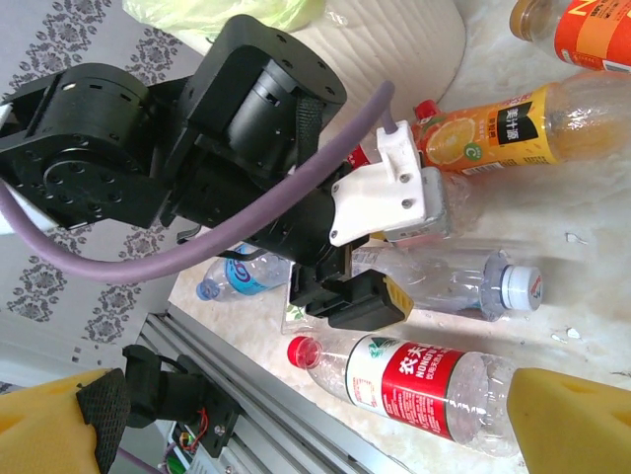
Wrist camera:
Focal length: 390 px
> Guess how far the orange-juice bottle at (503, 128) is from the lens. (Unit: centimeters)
30.3
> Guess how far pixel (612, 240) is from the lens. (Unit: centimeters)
27.4
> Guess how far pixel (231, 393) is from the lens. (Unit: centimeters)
51.9
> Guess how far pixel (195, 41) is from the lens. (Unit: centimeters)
37.2
